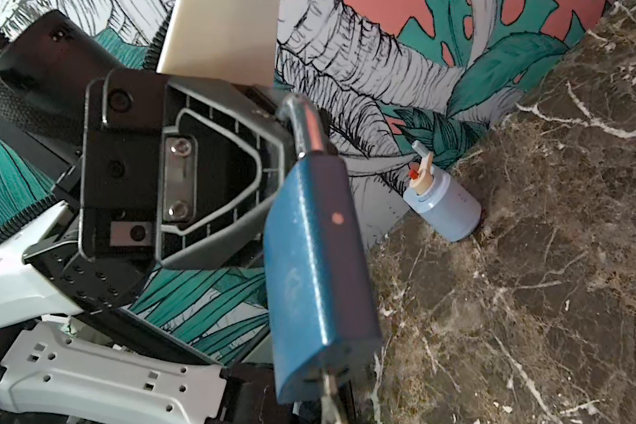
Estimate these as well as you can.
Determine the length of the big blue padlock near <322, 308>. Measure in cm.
6.7 cm
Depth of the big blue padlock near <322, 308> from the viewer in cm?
8.9 cm
